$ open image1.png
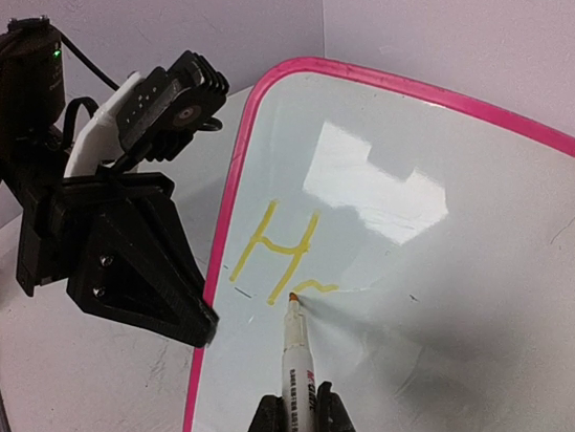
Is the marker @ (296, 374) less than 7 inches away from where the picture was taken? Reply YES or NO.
YES
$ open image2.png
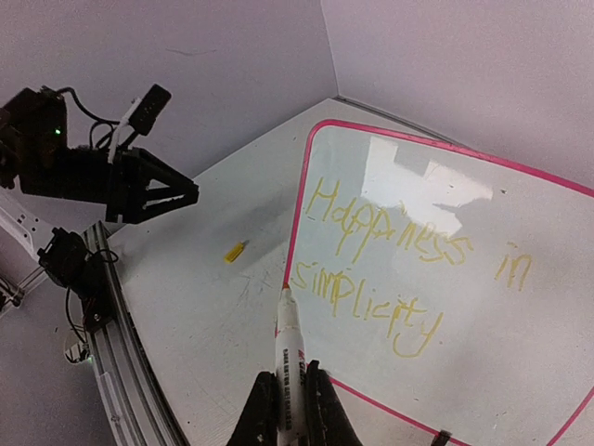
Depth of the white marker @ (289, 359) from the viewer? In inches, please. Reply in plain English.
Along the camera's viewing axis, the white marker @ (289, 359) is 3.8 inches out.
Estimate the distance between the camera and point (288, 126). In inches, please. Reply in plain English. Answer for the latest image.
The estimated depth of point (288, 126) from the camera is 31.5 inches.
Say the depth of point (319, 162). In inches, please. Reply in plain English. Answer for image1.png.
By my estimate, point (319, 162) is 5.1 inches from the camera.
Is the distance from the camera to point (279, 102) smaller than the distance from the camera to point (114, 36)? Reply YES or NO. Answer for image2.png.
NO
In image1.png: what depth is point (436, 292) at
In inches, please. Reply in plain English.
Point (436, 292) lies at roughly 4.5 inches from the camera.
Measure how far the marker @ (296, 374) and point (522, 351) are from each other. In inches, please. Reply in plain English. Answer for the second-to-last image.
The Euclidean distance from the marker @ (296, 374) to point (522, 351) measures 3.1 inches.
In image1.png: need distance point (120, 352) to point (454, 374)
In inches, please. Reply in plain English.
Point (454, 374) lies at a distance from point (120, 352) of about 12.3 inches.
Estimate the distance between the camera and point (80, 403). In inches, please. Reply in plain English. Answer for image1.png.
The distance from the camera to point (80, 403) comes out to 11.0 inches.
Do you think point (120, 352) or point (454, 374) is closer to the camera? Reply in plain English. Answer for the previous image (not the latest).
In the comparison between point (120, 352) and point (454, 374), the closer to the camera is point (454, 374).
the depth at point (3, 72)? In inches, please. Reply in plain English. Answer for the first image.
The camera is separated from point (3, 72) by 5.6 inches.
